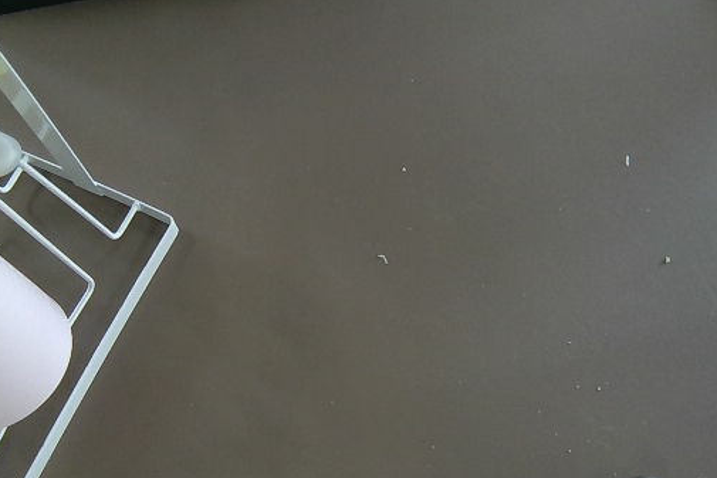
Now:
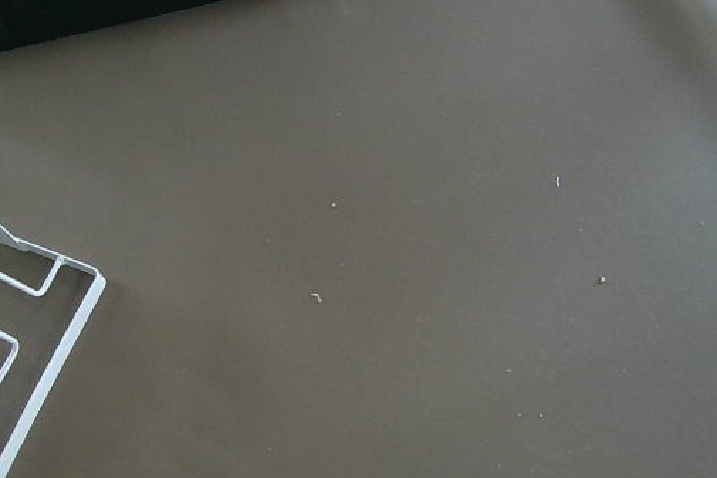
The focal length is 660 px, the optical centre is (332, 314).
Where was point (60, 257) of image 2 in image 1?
[136, 203]
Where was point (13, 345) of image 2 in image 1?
[89, 284]
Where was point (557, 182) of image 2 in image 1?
[627, 161]
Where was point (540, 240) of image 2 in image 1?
[607, 217]
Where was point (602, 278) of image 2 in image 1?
[667, 259]
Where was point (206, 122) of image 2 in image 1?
[282, 81]
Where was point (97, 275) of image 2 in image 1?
[171, 223]
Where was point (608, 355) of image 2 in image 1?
[669, 334]
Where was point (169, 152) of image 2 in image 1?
[244, 108]
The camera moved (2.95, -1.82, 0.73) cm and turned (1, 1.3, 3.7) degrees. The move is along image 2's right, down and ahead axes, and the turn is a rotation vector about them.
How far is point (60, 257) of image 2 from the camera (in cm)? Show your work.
In image 1: (136, 203)
Lens distortion: small
Corrected for the turn = (136, 203) rotated by (-1, -1.3, -3.7) degrees = (114, 227)
Disparity in x = 114 − 60 = 54 px
Pixels from centre = 114 − 332 = -218 px
Depth = (focal length × move right − pixels from centre × move ahead) / disparity = (660 × 2.95 − (-218) × 0.73) / 54 = (1947 − (-159.14)) / 54 = 2106.14 / 54 = 39.0 cm
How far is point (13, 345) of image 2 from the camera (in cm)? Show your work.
In image 1: (89, 284)
Lens distortion: small
Corrected for the turn = (89, 284) rotated by (-1, -1.3, -3.7) degrees = (71, 312)
Disparity in x = 71 − 13 = 58 px
Pixels from centre = 71 − 332 = -261 px
Depth = (focal length × move right − pixels from centre × move ahead) / disparity = (660 × 2.95 − (-261) × 0.73) / 58 = (1947 − (-190.53)) / 58 = 2137.53 / 58 = 36.9 cm
